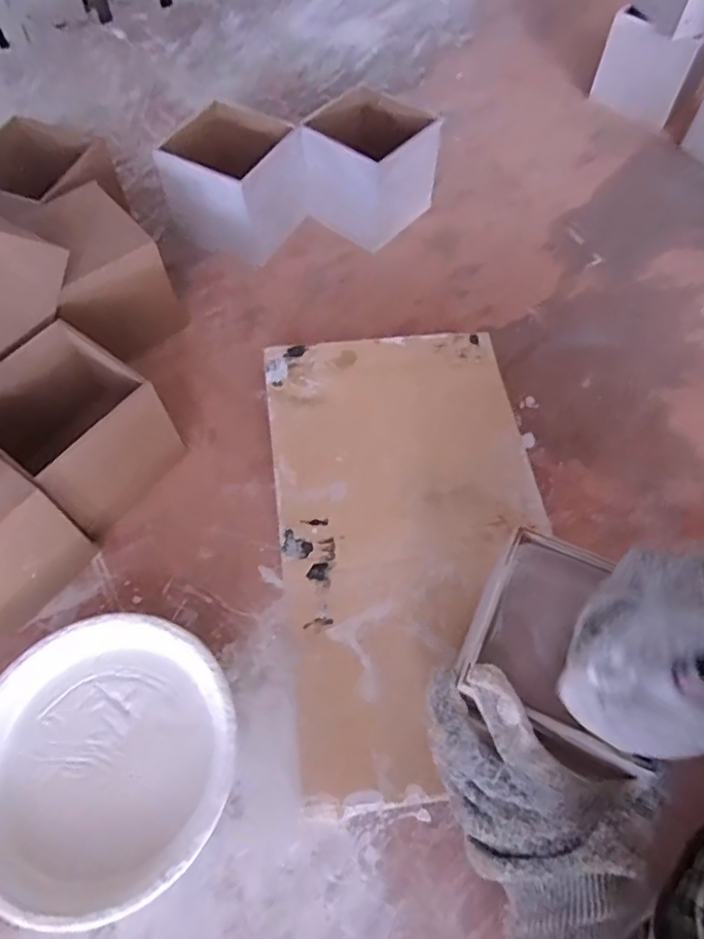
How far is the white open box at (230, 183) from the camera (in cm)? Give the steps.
Endpoints: (240, 107), (240, 259)
True size ≈ 16.8 cm
Apparent size = 259 − 107 = 152 px
Focal length ≈ 580 px
Distance from the camera = focal length × true size ÷ apparent size = 580 × 16.8 ÷ 152 = 64.1 cm
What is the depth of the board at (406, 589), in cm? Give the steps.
Endpoints: (397, 337), (435, 796)
True size ≈ 39.1 cm
Apparent size = √((435 − 397)² + (796 − 337)²) = 461 px
Distance from the camera = focal length × true size ÷ apparent size = 580 × 39.1 ÷ 461 = 49.2 cm
